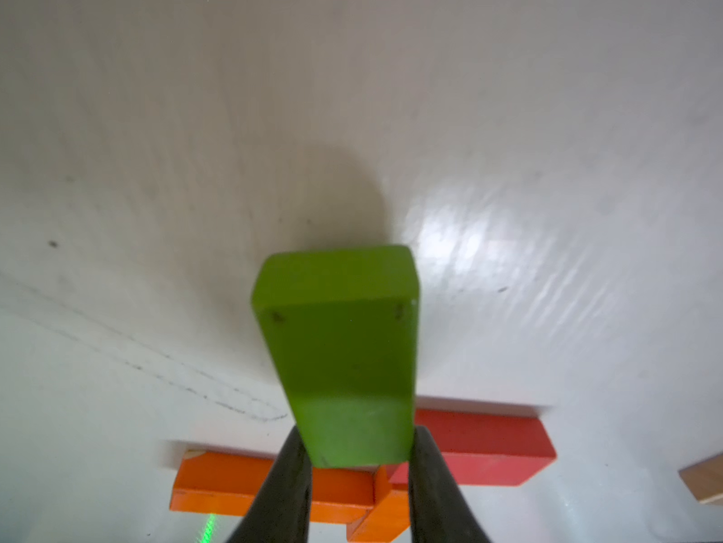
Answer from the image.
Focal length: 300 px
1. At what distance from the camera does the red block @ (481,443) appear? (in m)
0.112 m
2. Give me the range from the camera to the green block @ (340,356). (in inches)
2.4 in
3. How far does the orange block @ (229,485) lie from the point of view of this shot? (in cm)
12.6 cm
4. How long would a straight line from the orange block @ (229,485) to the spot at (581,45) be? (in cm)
16.7 cm
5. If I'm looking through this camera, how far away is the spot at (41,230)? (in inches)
2.5 in
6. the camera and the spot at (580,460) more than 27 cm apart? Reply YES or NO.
NO
